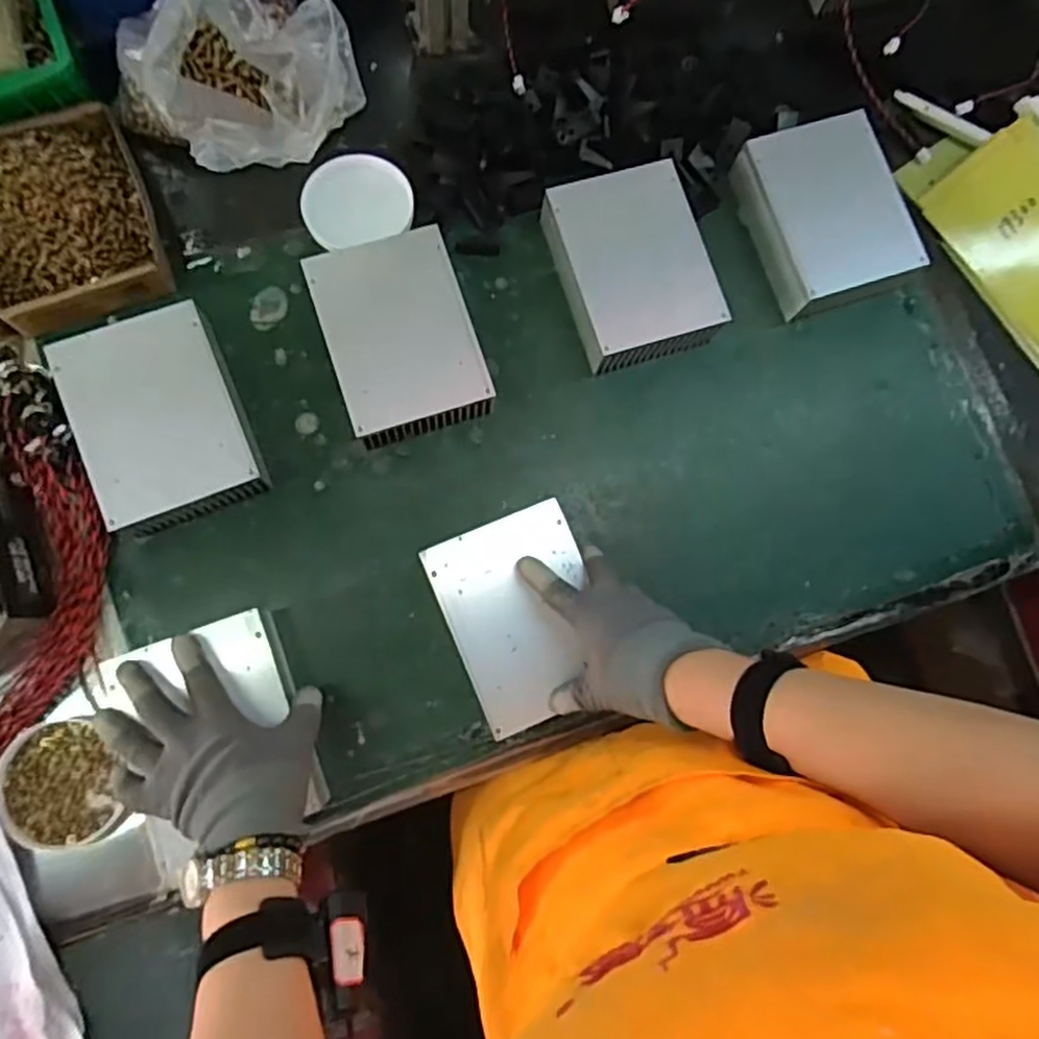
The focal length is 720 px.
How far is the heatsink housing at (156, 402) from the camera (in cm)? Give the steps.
Edge pixels: (122, 320), (193, 517)
Physical size: about 17.2 cm
Apparent size = sqrt((193 - 122)^2 + (517 - 320)^2) = 209 px
Depth = focal length * physical size / apparent size = 720 * 17.2 / 209 = 59.3 cm
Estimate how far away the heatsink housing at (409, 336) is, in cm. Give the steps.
Edge pixels: (371, 243), (430, 430)
Physical size: about 16.8 cm
Apparent size = sqrt((430 - 371)^2 + (430 - 243)^2) = 196 px
Depth = focal length * physical size / apparent size = 720 * 16.8 / 196 = 61.7 cm
